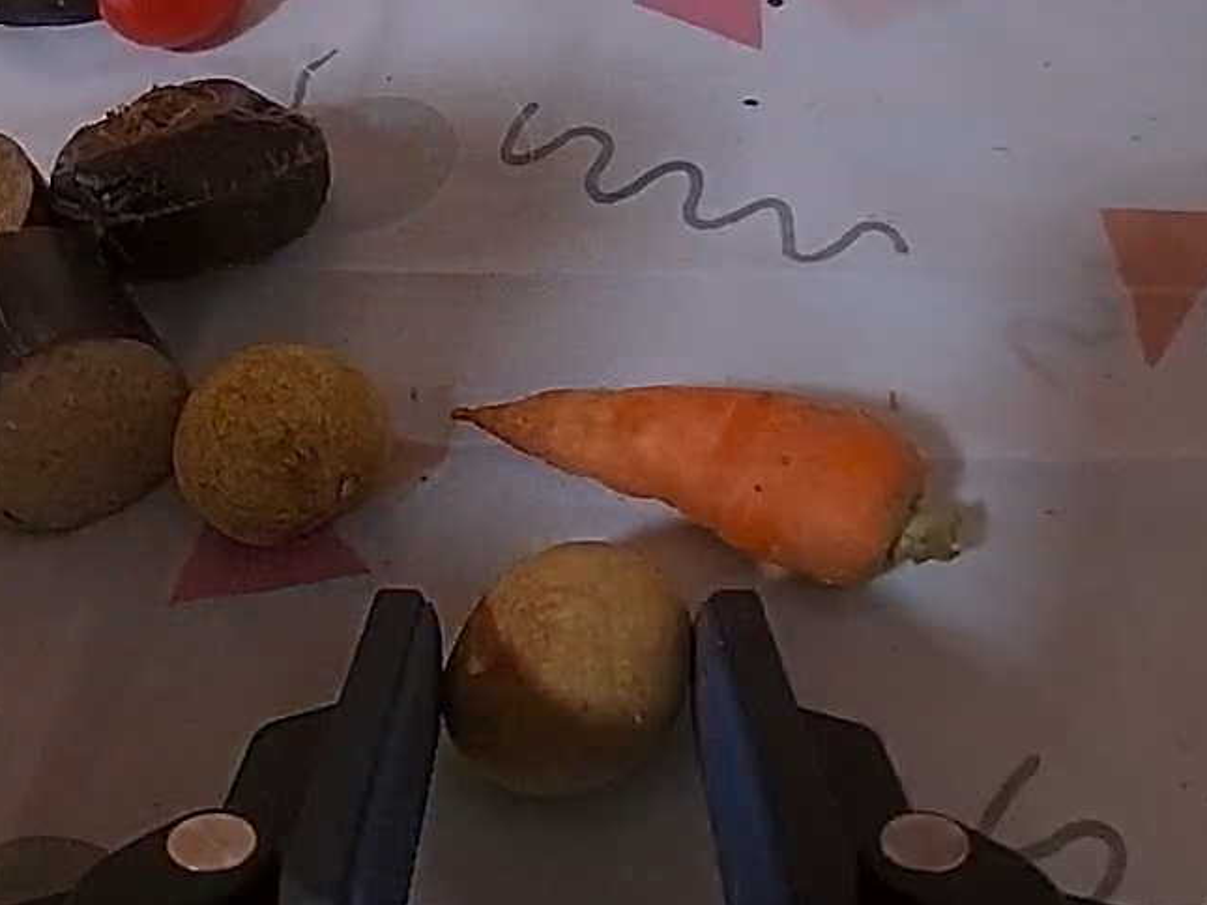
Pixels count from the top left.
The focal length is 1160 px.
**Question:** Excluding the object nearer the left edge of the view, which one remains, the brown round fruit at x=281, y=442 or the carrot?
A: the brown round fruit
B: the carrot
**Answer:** B

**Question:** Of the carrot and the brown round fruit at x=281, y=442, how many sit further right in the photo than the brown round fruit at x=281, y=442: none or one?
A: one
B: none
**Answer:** A

